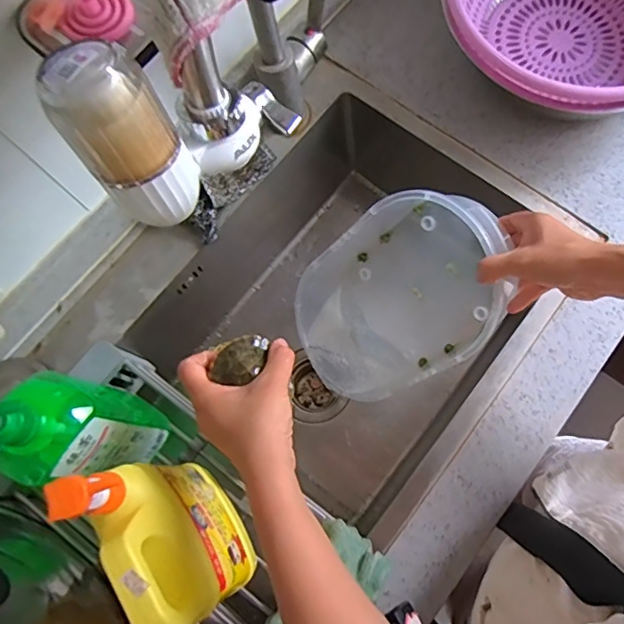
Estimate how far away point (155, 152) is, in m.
0.292
